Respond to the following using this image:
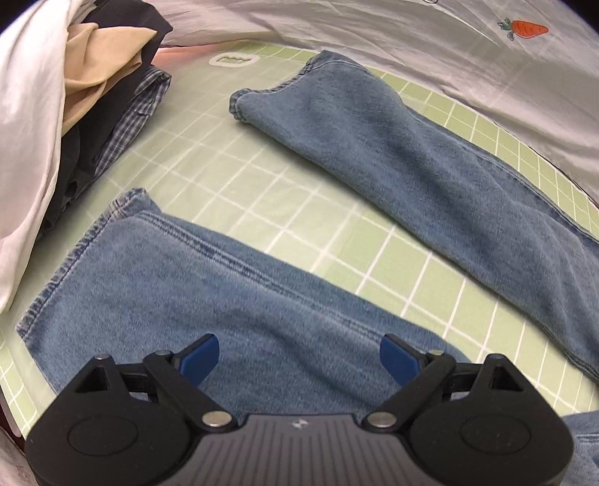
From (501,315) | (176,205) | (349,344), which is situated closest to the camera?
(349,344)

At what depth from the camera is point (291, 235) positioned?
0.751 ft

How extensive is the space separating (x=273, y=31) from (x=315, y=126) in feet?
1.003

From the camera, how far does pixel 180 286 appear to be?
0.189m

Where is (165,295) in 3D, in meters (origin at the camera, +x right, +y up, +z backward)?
(-0.098, -0.018, -0.186)

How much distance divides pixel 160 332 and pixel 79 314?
3.58 inches

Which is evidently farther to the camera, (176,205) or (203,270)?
(176,205)

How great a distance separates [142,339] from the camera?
0.176m

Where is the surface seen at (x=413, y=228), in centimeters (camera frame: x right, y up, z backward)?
(9.5, 3.4, -21.9)

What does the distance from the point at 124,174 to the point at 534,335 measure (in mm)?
467

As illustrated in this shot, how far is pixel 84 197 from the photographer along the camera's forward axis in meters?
0.264

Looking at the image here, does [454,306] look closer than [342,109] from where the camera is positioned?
Yes

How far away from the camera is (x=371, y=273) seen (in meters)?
0.213

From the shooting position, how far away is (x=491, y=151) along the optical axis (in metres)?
0.274

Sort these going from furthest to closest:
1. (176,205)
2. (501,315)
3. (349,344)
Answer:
1. (176,205)
2. (501,315)
3. (349,344)

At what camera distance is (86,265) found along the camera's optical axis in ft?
0.669

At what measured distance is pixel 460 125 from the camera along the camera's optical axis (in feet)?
0.958

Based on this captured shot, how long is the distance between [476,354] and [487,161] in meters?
0.220

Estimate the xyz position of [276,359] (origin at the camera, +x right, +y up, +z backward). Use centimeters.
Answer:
(-1.5, -5.7, -17.2)

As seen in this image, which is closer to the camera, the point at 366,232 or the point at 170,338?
the point at 170,338

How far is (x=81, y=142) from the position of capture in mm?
227

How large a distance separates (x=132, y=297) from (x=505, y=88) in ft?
1.708

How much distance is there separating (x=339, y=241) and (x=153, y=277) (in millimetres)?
150
